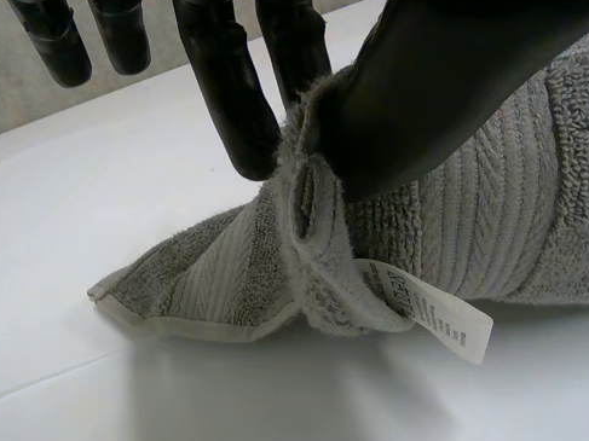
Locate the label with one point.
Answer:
[429,307]

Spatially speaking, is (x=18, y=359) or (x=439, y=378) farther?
(x=18, y=359)

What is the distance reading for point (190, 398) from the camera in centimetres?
21.0

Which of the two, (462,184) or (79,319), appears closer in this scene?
(462,184)

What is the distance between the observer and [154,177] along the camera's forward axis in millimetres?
403

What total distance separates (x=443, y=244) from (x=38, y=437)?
196mm

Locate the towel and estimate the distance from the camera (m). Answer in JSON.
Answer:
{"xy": [562, 193], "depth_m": 0.151}

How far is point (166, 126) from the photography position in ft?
1.631

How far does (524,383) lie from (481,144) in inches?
3.67

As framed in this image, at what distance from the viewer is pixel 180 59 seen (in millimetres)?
700

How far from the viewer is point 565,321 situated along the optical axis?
7.70 inches

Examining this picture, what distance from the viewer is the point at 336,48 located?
0.582 metres

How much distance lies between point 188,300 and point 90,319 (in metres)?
0.083

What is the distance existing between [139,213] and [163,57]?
42.0 cm

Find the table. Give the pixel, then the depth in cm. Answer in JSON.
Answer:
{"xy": [68, 279], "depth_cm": 31.0}

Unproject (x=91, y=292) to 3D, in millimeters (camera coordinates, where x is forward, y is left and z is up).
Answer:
(289, 126, -45)

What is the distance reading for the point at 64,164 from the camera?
48.8cm

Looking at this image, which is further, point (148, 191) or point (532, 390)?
point (148, 191)

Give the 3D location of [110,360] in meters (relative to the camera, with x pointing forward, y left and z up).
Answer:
(0.240, 0.094, -0.072)

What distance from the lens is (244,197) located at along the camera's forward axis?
33.5 centimetres
